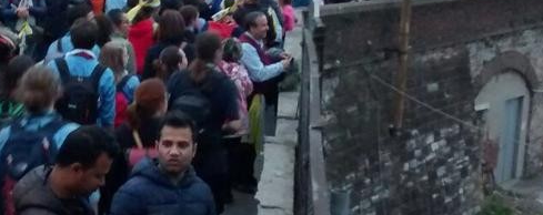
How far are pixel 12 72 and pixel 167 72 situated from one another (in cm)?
229

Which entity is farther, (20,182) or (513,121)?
(513,121)

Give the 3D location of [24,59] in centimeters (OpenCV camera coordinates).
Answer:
(-120, -23, 594)

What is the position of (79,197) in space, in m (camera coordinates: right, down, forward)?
(-0.67, 0.32, 4.29)

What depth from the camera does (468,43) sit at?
21.0 meters

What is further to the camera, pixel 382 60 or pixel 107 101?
pixel 382 60

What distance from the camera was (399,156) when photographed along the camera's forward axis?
18637 millimetres

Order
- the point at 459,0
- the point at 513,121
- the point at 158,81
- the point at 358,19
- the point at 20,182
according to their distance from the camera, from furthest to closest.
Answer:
the point at 513,121
the point at 459,0
the point at 358,19
the point at 158,81
the point at 20,182

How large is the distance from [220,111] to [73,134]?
3.31m

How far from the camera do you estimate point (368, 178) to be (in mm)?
17543

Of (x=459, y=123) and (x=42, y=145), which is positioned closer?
(x=42, y=145)

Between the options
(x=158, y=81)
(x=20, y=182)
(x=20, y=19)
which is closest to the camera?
(x=20, y=182)

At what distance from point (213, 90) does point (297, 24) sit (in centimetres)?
776

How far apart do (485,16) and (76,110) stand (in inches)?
610

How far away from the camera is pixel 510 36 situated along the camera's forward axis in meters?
22.8

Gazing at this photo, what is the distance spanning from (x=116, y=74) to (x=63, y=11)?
14.2ft

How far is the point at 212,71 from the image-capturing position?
7600 millimetres

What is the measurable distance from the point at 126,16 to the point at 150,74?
37.4 inches

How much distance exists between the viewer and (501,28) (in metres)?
22.2

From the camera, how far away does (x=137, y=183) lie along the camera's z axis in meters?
5.07

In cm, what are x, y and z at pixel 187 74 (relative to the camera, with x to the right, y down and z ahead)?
(-52, -20, 762)

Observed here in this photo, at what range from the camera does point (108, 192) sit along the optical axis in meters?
7.31

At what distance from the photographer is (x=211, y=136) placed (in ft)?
24.5
